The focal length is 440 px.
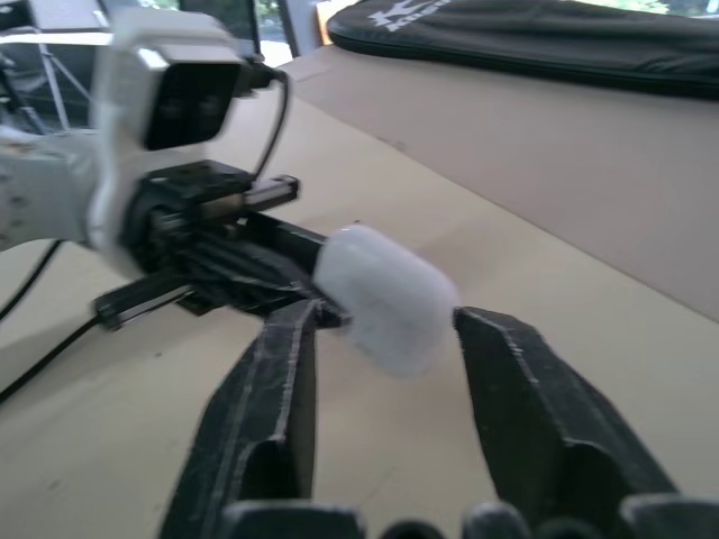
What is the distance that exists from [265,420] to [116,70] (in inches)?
5.91

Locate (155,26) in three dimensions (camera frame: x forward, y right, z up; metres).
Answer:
(0.148, -0.070, 0.083)

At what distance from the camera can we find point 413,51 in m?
0.574

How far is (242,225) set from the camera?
0.196 meters

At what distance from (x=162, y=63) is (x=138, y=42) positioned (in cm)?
1.2

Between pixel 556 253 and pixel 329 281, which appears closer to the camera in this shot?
pixel 329 281

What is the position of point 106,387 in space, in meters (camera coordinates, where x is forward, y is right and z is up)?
(0.276, -0.162, -0.074)

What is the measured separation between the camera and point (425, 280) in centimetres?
13.9

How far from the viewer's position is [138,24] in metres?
0.147

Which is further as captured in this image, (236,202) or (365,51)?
(365,51)

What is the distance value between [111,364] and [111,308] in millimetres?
160

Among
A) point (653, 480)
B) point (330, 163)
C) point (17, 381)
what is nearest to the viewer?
point (653, 480)

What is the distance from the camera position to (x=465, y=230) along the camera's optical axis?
1.058 ft

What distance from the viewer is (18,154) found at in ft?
0.676

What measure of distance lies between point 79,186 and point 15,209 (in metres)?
0.036

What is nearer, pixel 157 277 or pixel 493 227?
pixel 157 277

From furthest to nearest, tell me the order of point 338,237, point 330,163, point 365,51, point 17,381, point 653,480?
point 365,51
point 330,163
point 17,381
point 338,237
point 653,480

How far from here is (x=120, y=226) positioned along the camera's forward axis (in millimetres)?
181

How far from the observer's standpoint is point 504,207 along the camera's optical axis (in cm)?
33.4

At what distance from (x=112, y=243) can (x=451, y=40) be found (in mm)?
500

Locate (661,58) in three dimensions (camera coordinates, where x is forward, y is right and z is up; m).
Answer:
(0.399, 0.273, 0.194)

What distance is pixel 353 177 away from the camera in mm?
402

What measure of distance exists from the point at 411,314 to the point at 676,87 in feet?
1.323
